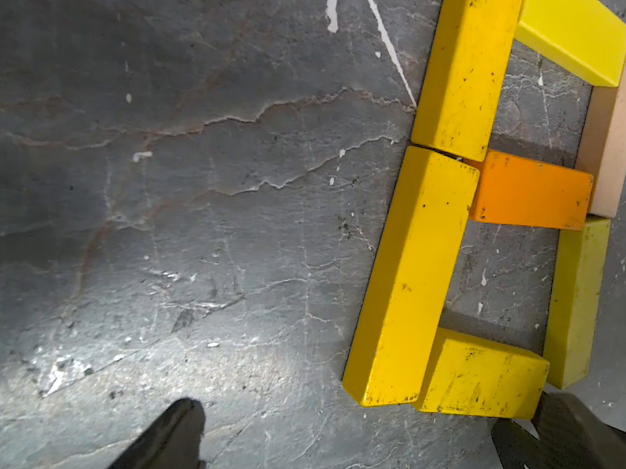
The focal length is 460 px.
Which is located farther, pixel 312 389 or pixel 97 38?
pixel 312 389

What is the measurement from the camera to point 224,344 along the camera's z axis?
0.154m

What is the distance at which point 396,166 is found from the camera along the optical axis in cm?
17.0

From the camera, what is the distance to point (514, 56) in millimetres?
186

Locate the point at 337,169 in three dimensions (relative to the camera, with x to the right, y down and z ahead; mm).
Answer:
(9, -22, 157)

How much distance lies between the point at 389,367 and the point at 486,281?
0.070 metres

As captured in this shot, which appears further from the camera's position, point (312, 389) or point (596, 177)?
point (596, 177)

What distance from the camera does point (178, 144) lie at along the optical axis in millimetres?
130

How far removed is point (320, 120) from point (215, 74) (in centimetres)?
3.6

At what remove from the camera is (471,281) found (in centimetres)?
20.8

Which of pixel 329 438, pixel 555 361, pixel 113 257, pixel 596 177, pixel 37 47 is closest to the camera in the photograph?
pixel 37 47

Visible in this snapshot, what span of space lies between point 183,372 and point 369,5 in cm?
12.4

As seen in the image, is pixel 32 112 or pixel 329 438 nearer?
pixel 32 112

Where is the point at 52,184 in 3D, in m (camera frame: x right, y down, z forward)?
(-0.062, -0.012, 0.119)

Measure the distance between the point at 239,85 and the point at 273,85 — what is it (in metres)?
0.011

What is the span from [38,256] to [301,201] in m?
0.071

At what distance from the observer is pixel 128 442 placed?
0.483 ft

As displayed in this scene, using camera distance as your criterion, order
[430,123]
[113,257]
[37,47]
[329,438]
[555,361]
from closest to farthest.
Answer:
[37,47], [113,257], [430,123], [329,438], [555,361]

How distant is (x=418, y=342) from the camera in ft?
0.587

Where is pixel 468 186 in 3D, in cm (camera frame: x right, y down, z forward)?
(6.1, -1.8, 17.1)

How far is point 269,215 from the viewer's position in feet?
0.489

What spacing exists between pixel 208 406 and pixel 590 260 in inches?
7.86

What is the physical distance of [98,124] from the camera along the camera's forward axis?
0.393 feet
